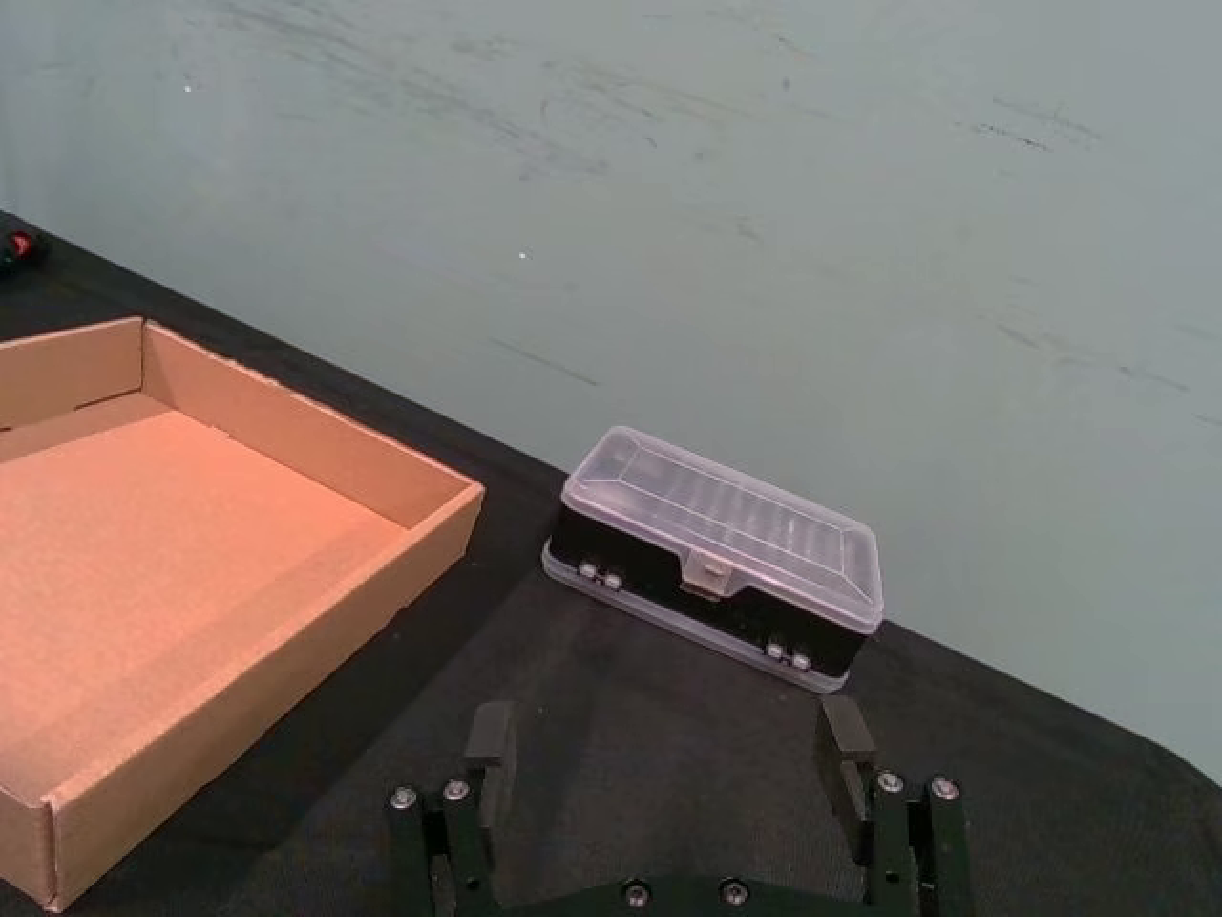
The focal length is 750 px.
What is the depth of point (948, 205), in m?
0.57
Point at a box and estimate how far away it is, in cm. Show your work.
Location: (684, 543)
Edges: (563, 492), (879, 624)
Size in pixels = sqrt((879 - 563)^2 + (624 - 492)^2) = 342 px
Actual size ≈ 15.4 cm
Distance = focal length * actual size / size in pixels = 750 * 15.4 / 342 = 33.8 cm
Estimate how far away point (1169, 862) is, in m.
0.34
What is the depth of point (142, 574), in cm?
28.5
